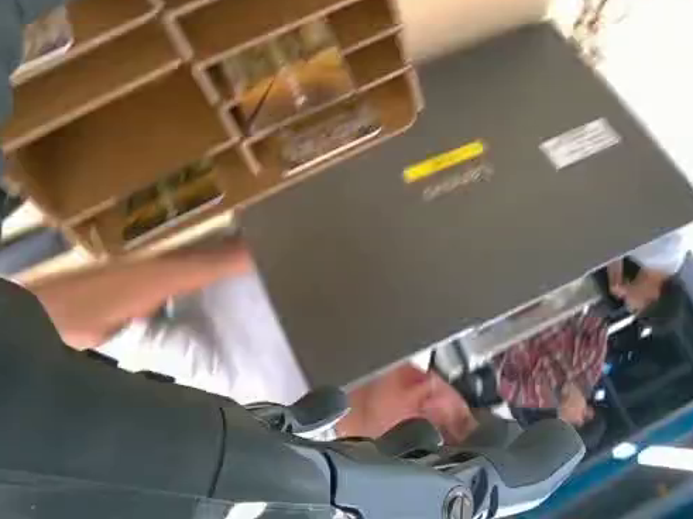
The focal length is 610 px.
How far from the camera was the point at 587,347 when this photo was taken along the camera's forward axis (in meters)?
3.021

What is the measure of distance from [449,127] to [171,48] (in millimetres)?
292

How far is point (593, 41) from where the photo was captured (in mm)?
600

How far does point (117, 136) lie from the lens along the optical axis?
13.21 inches

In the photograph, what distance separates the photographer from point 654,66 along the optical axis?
59.0 centimetres

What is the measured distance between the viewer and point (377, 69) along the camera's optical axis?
32.8 centimetres

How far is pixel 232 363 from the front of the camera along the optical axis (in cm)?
76.5

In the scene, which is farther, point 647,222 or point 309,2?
point 647,222

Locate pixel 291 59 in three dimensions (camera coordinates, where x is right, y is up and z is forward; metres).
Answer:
(-0.026, 0.096, 0.302)

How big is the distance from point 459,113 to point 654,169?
0.172m

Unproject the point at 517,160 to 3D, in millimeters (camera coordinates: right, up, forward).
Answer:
(144, 84, 503)

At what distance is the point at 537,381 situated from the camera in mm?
2966

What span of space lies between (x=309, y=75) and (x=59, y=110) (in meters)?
0.112

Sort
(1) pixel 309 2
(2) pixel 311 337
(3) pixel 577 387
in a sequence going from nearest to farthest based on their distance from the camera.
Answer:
(1) pixel 309 2, (2) pixel 311 337, (3) pixel 577 387

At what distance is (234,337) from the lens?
0.774m

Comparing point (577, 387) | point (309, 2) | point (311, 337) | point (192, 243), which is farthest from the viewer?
point (577, 387)

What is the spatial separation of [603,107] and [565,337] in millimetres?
2729

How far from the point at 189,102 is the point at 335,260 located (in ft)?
0.596

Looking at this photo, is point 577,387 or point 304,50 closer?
point 304,50

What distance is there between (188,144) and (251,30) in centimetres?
7.3

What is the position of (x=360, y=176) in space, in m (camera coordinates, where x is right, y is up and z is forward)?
(0.013, 0.068, 0.510)

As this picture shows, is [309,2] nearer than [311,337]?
Yes

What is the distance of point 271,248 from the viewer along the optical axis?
488 millimetres
